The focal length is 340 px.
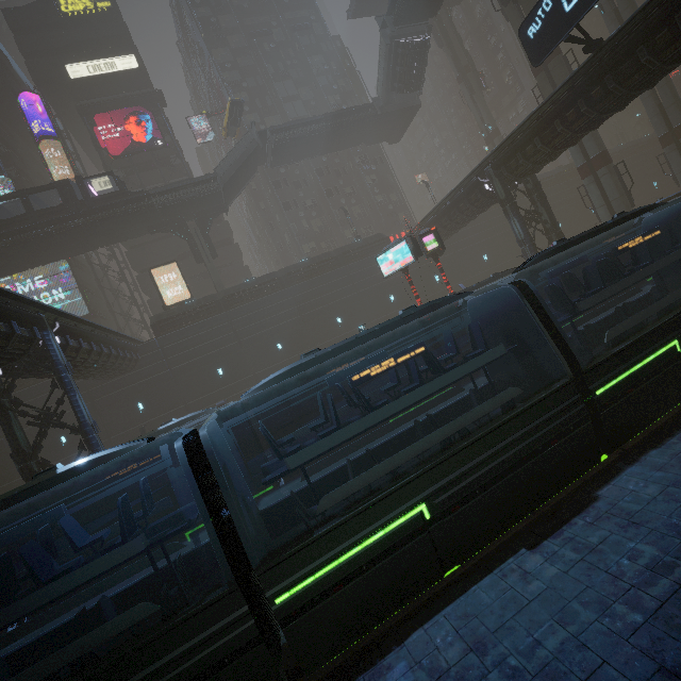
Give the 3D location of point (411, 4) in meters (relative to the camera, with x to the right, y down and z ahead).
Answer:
(6.08, -28.84, 29.25)

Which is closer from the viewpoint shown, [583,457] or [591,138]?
[583,457]

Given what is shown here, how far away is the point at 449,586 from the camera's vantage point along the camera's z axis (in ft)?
26.0

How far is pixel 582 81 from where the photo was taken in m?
16.0

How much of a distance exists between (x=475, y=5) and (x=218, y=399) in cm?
7755

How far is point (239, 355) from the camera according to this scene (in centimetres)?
2997

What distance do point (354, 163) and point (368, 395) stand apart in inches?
1754

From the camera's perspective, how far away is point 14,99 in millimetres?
39125

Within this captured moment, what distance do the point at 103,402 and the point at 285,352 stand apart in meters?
14.8

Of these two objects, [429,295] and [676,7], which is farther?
[429,295]

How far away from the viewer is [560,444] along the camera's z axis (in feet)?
25.7

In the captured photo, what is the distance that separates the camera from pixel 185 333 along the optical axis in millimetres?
28891

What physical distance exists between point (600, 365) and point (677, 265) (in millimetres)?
7509

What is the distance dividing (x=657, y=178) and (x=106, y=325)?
72500mm

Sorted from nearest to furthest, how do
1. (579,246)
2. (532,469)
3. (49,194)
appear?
1. (532,469)
2. (579,246)
3. (49,194)

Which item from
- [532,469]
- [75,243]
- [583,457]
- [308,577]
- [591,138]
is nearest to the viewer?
[308,577]

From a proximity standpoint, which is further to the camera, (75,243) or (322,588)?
(75,243)

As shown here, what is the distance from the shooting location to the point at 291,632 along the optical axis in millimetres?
5980

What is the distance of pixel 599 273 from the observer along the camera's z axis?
30.8 ft

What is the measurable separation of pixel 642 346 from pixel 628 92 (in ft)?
46.3

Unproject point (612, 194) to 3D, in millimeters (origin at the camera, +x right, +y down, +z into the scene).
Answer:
(20622, -11098, 25828)

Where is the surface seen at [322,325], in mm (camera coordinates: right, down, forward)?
(-1658, -1457, 32156)

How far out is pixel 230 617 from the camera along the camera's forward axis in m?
5.74
